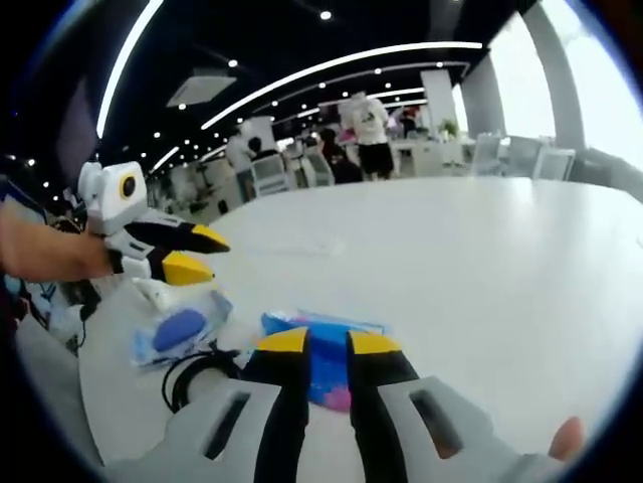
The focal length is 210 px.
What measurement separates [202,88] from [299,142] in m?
1.972

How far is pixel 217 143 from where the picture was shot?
4573 millimetres

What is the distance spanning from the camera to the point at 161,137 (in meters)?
3.544

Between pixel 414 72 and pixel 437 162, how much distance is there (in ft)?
11.870

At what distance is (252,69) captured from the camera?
108.25 inches

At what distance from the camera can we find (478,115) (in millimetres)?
3404

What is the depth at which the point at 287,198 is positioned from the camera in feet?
3.197

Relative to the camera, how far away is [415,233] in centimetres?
40.4

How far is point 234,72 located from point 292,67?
1.220m

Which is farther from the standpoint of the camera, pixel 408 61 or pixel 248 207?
pixel 408 61

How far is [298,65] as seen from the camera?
10.159ft

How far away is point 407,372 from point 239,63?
3983 mm

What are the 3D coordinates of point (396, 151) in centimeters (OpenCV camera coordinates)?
(95.7, -116.5, 262.4)

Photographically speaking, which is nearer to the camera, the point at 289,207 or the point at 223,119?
the point at 289,207

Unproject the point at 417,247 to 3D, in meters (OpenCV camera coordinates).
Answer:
(0.164, 0.017, 0.358)

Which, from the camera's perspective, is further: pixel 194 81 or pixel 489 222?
pixel 194 81

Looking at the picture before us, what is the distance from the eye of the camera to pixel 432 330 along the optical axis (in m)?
0.198

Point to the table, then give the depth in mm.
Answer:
(452, 262), 291 mm
